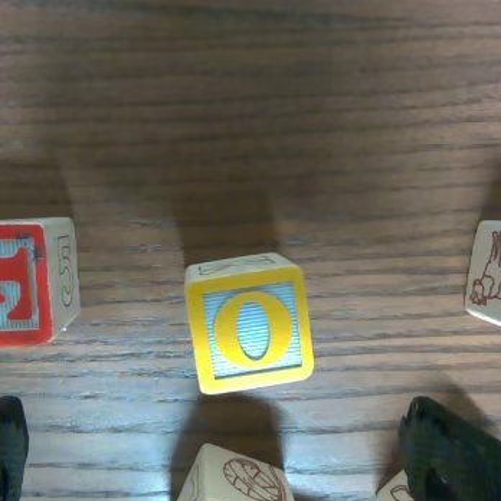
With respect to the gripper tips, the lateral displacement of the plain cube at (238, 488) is 0.3 inches right.
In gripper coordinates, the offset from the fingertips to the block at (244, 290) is 0.3 inches right, 0.6 inches up and 1.1 inches forward.
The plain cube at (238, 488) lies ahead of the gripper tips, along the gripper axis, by 0.7 inches.
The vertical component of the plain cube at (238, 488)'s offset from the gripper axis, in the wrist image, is 1.7 inches down.
